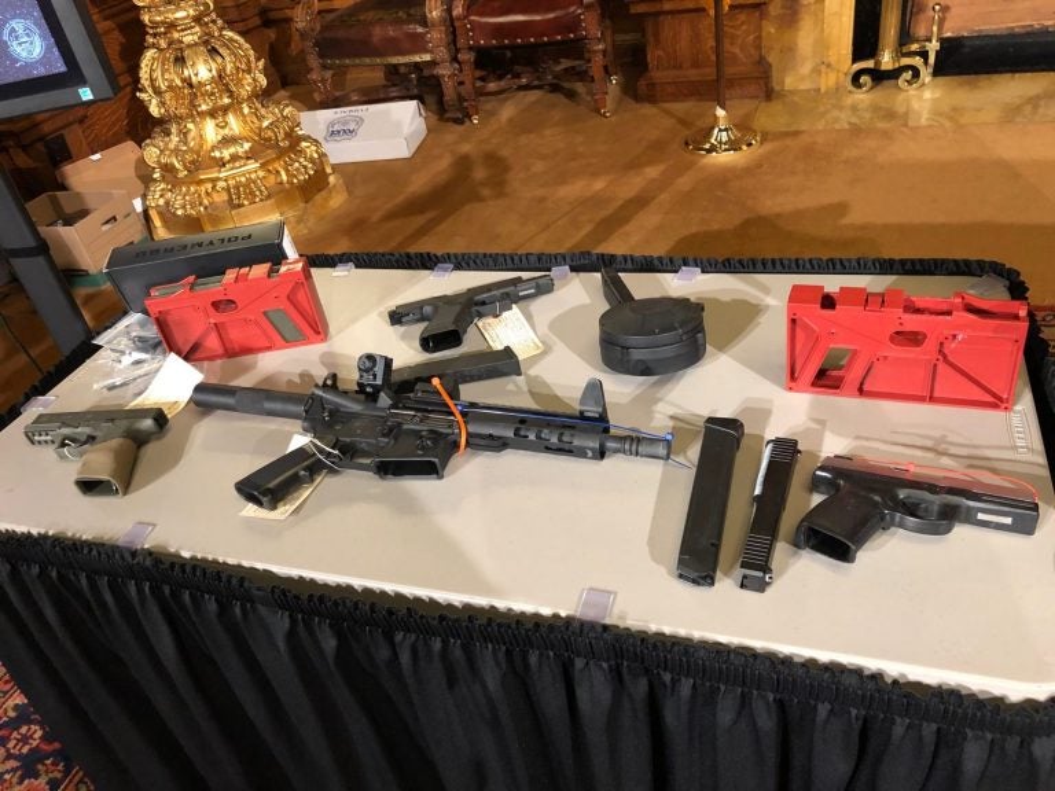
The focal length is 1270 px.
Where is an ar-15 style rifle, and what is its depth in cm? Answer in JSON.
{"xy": [418, 422], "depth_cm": 136.2}
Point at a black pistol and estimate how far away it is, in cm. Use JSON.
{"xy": [905, 503], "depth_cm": 118.6}
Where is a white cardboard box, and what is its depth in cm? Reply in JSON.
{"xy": [367, 131], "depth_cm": 308.2}
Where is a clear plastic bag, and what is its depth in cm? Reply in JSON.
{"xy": [131, 352], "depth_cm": 161.9}
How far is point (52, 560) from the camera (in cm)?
133.3
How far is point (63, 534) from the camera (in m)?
1.353
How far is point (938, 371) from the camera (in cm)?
129.6
